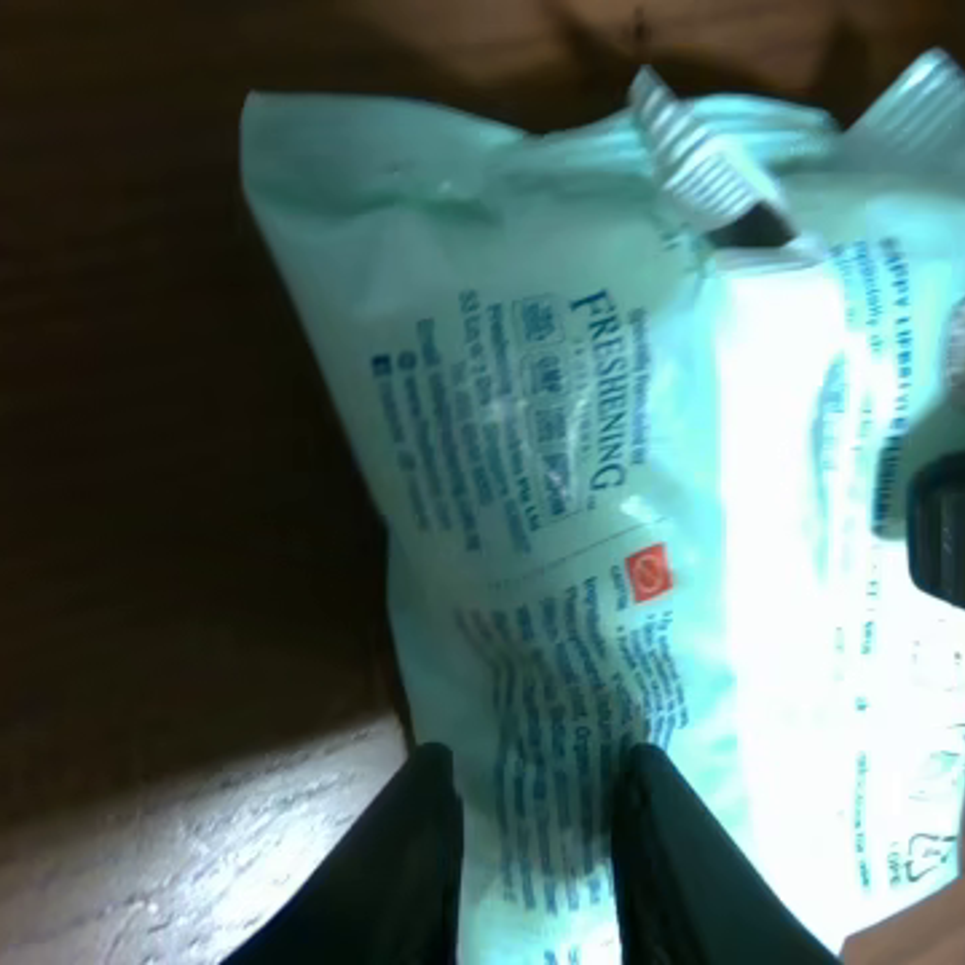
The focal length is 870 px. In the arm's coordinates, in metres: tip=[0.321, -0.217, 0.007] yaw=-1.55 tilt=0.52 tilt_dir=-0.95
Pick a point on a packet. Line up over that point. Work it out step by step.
Packet: pixel (650, 403)
Going straight down, the gripper lands at: (520, 791)
Error right in the picture: about 0.008 m
Error up in the picture: about 0.043 m
Picture right, in the arm's axes = (cos(yaw), sin(yaw)) = (cos(-1.55), sin(-1.55)) = (0.021, -1.000)
Picture up, in the arm's axes = (-sin(yaw), cos(yaw)) = (1.000, 0.021)
Move = error right * picture right + error up * picture up = 0.008 * (0.021, -1.000) + 0.043 * (1.000, 0.021) = (0.043, -0.007) m
New position = tip + move = (0.321, -0.217) + (0.043, -0.007) = (0.364, -0.224) m
Length of the move = sqrt(0.043^2 + (-0.007)^2) = 0.044 m
Lined up already (within 0.02 m)? 0.044 >= 0.02, so no
